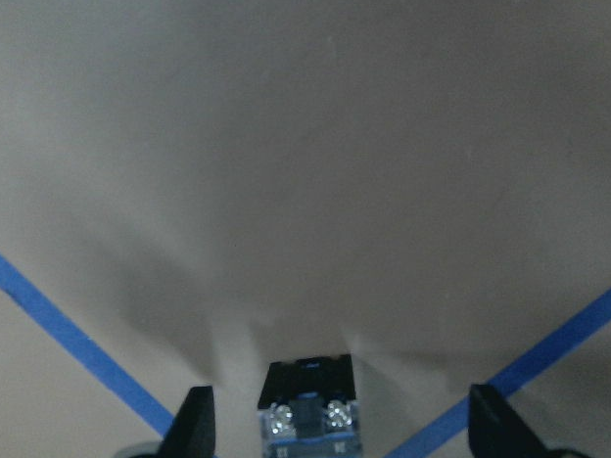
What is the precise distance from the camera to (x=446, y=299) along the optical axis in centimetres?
16.6

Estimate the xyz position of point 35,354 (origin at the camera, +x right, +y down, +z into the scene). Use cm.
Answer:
(-10.7, 5.0, 18.1)

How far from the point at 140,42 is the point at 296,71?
0.177 ft

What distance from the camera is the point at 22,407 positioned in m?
0.186

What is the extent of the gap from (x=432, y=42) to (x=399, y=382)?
0.399ft

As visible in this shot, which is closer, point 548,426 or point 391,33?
point 391,33

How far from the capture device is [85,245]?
0.171 meters

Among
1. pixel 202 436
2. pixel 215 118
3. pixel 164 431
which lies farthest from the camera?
pixel 164 431

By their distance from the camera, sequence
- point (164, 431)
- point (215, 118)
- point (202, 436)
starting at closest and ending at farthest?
point (202, 436)
point (215, 118)
point (164, 431)

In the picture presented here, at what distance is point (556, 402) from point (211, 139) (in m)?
0.162

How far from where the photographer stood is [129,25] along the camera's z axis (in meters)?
0.154

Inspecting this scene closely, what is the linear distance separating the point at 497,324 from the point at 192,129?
131 mm

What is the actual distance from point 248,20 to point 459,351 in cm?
13.9

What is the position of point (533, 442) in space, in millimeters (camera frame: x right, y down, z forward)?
(57, 53, 112)

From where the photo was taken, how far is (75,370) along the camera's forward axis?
181 mm

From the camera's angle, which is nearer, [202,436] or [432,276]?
[202,436]

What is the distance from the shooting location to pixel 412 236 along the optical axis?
6.42 inches

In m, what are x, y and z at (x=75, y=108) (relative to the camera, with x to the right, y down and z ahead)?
(-0.081, -0.043, 0.161)

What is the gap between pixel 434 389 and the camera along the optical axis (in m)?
0.171

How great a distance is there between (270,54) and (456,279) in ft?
0.337

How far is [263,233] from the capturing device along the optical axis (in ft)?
0.540

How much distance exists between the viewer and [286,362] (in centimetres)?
17.3
